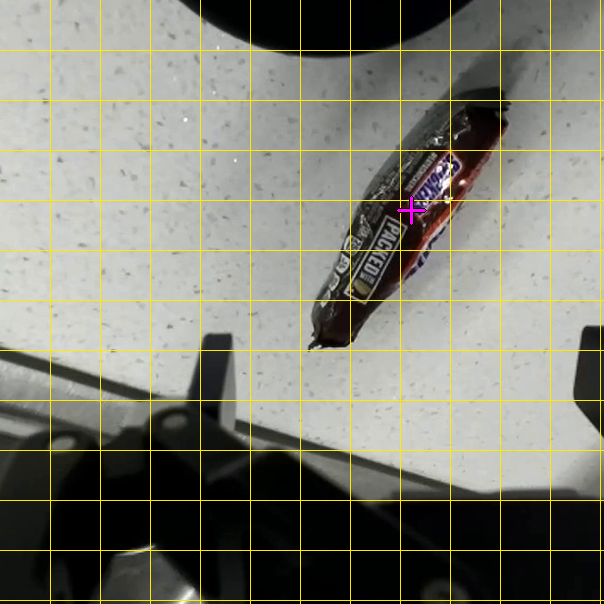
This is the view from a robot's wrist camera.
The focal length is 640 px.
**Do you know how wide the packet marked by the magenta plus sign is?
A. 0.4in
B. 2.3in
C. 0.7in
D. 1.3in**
D

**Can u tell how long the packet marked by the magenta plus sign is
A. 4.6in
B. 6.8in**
A

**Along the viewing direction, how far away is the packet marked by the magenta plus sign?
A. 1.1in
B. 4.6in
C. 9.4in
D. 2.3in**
C

